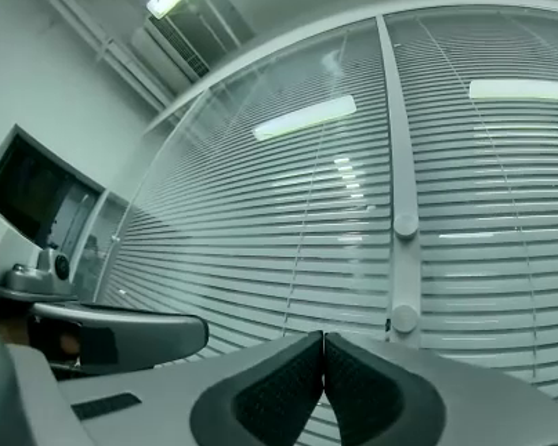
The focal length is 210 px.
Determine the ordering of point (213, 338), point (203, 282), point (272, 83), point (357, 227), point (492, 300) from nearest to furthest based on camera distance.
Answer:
point (492, 300)
point (357, 227)
point (213, 338)
point (203, 282)
point (272, 83)

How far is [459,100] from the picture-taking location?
11.67 inches

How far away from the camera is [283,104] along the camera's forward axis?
628 millimetres

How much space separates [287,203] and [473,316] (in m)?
0.351

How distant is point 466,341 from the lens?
156 mm

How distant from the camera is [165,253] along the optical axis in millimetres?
587

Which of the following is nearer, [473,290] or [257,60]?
[473,290]

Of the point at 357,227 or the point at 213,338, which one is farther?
the point at 213,338

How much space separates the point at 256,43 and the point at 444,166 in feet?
6.465

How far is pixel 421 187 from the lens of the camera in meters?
0.271

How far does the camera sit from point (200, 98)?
1.283 metres

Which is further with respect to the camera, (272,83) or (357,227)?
(272,83)

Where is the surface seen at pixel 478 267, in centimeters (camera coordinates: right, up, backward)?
(24.0, -5.5, -18.0)

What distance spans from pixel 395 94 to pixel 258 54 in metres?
1.208

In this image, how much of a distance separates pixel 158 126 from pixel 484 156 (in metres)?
2.247

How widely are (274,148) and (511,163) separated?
505 millimetres

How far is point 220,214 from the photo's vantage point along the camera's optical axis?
51.5cm

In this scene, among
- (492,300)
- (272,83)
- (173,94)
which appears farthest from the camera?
(173,94)

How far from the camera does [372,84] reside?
455 mm

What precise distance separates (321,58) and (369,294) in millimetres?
872

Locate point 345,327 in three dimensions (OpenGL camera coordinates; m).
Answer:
(0.085, -0.142, -0.251)

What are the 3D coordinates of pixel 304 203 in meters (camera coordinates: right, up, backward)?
(0.047, 0.036, -0.387)

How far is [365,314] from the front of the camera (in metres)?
0.245
